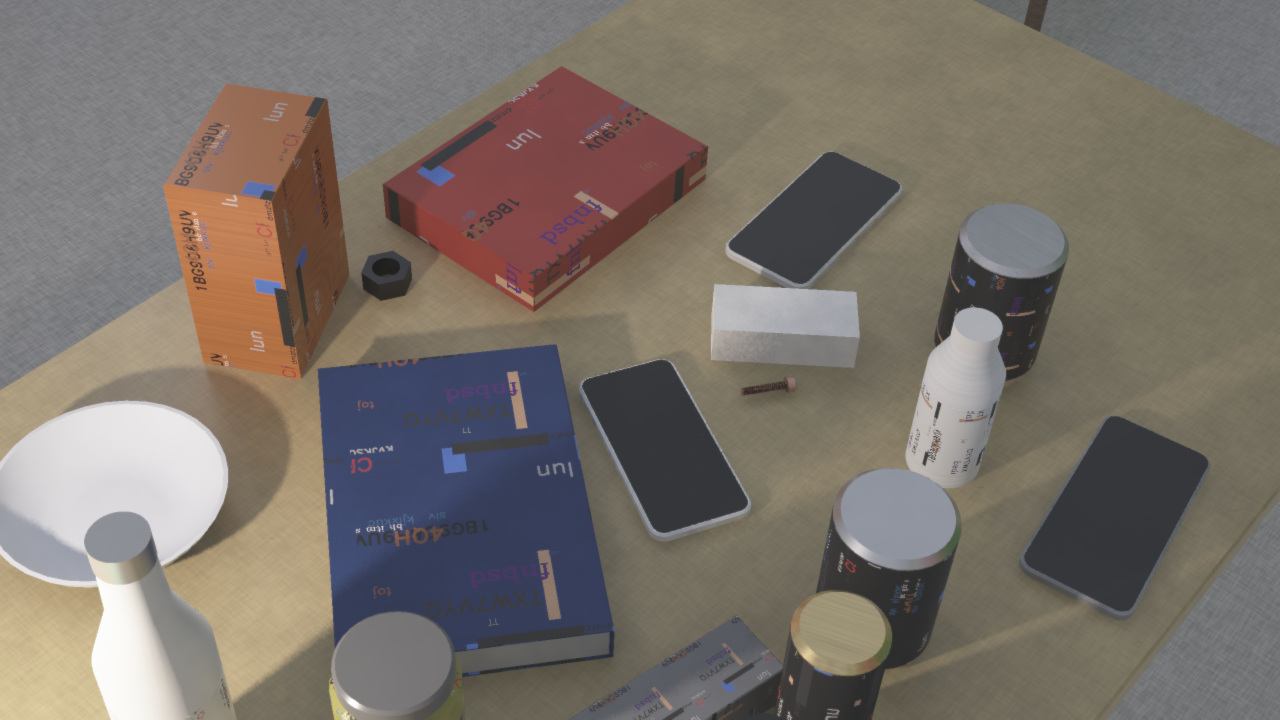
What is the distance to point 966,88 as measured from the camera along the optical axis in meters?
1.396

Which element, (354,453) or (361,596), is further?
(354,453)

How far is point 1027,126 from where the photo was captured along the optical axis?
1363mm

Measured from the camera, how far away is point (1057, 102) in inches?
54.62

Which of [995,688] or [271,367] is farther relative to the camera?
[271,367]

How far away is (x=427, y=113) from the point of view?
2492 mm

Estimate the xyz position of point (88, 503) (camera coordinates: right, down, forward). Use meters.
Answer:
(-0.355, 0.092, 1.049)

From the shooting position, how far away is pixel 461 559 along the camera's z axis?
0.999 meters

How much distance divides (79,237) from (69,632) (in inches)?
55.09

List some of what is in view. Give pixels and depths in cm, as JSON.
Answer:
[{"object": "can", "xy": [893, 551], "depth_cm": 91.4}, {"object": "box", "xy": [260, 229], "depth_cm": 103.6}]

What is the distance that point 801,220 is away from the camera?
49.53 inches

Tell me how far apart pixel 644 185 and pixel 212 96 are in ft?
4.758

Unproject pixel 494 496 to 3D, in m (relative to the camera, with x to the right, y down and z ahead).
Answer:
(-0.092, 0.087, 1.034)

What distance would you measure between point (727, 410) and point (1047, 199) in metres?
0.353

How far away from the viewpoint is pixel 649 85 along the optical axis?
4.535 ft

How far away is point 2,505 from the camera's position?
102.2cm

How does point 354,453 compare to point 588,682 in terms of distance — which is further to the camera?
point 354,453

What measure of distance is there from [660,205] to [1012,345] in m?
0.297
